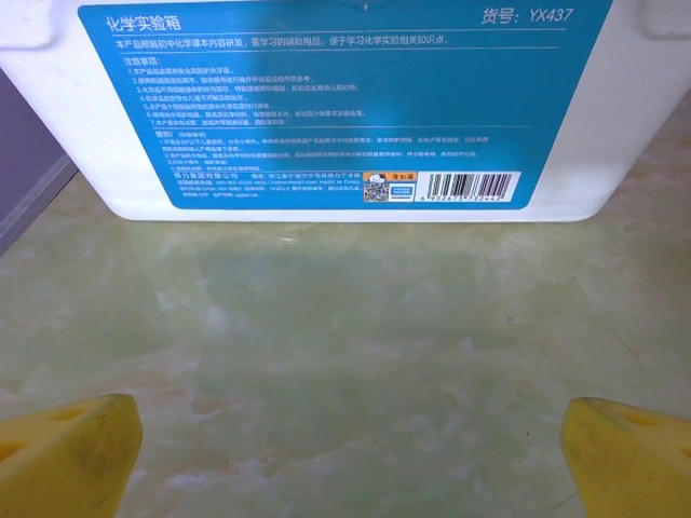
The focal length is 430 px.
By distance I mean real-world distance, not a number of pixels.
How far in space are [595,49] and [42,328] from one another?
10.24 inches

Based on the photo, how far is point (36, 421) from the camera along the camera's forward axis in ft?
0.241

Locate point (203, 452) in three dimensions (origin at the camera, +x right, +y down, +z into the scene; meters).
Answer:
(-0.054, 0.073, 0.159)

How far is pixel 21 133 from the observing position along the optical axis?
32.1cm

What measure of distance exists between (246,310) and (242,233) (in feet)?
0.169

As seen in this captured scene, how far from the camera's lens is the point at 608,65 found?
0.153 meters

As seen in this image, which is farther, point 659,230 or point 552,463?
point 659,230

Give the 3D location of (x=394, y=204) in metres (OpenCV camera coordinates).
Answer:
(0.025, -0.027, 0.215)

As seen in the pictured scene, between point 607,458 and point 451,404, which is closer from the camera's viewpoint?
point 607,458

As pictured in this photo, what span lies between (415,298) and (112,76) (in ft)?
0.517

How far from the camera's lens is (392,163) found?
193 mm

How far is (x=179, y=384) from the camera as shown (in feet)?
0.584

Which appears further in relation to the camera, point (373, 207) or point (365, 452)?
point (373, 207)

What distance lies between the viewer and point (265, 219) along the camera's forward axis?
0.229m

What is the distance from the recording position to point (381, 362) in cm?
18.1

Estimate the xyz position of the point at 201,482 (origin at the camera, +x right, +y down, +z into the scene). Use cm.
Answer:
(-5.2, 8.2, 15.3)

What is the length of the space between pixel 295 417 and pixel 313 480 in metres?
0.025

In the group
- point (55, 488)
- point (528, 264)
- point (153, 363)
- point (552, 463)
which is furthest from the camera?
point (528, 264)

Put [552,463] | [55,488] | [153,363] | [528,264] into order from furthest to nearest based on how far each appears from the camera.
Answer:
[528,264], [153,363], [552,463], [55,488]

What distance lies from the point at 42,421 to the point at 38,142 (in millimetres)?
348

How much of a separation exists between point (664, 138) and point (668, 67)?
6.17 inches

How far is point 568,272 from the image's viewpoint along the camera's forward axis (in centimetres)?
20.9

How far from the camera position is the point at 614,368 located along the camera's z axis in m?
0.176
